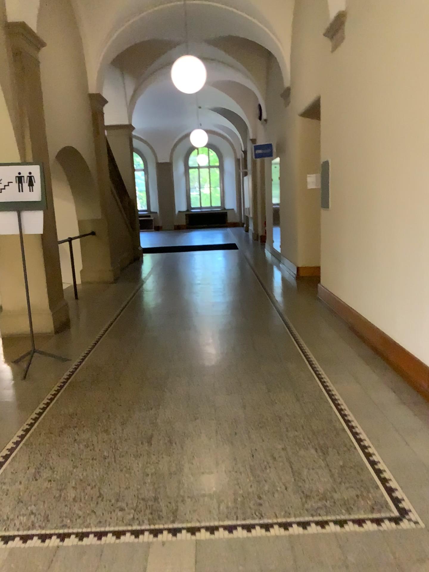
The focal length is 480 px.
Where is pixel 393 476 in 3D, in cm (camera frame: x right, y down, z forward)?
(92, 101, 244)

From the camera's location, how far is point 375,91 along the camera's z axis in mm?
4086

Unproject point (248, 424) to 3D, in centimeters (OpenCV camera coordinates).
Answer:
(22, 94, 307)

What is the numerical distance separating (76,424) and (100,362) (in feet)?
3.92

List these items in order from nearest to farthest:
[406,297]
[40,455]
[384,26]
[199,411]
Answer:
[40,455] → [199,411] → [406,297] → [384,26]

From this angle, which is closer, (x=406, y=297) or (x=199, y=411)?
(x=199, y=411)

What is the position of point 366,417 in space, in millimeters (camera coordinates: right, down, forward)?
(988, 893, 3070)

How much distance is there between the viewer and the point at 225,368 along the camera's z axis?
4074mm

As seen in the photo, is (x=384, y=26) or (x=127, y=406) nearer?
(x=127, y=406)

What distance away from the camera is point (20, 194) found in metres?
4.08

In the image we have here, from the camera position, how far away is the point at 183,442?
2.88 meters

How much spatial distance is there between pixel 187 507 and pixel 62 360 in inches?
99.2

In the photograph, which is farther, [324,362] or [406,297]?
[324,362]

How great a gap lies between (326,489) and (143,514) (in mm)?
900

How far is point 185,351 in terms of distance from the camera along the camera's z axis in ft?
14.9

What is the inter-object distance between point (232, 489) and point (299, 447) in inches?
22.2

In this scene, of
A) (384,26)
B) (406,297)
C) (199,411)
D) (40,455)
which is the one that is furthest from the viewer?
(384,26)

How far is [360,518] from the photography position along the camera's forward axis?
7.00 feet

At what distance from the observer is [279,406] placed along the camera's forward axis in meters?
3.31

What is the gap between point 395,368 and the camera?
12.5ft

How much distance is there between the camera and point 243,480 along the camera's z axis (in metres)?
2.45

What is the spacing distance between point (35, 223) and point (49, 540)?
2.89 metres

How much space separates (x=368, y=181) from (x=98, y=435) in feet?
10.4
